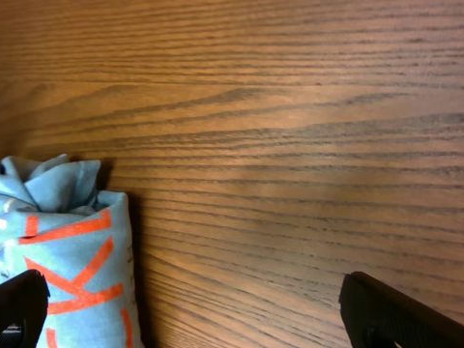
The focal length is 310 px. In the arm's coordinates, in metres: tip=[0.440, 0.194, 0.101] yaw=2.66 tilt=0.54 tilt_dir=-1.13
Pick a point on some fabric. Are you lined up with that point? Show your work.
Fabric: at (29, 218)
Where the gripper would land: (270, 211)
Error right in the image ≈ -0.135 m
Error up in the image ≈ -0.006 m
Image right, in the arm's axes = (cos(yaw), sin(yaw)) = (cos(2.66), sin(2.66)) = (-0.886, 0.463)
Image up, in the arm's axes = (-sin(yaw), cos(yaw)) = (-0.463, -0.886)
Move = error right * image right + error up * image up = -0.135 * (-0.886, 0.463) + (-0.006) * (-0.463, -0.886) = (0.122, -0.057) m
New position = tip + move = (0.440, 0.194) + (0.122, -0.057) = (0.562, 0.137) m
Distance to move = sqrt(0.122^2 + (-0.057)^2) = 0.135 m
Lined up (within 0.02 m)? 0.135 >= 0.02, so no
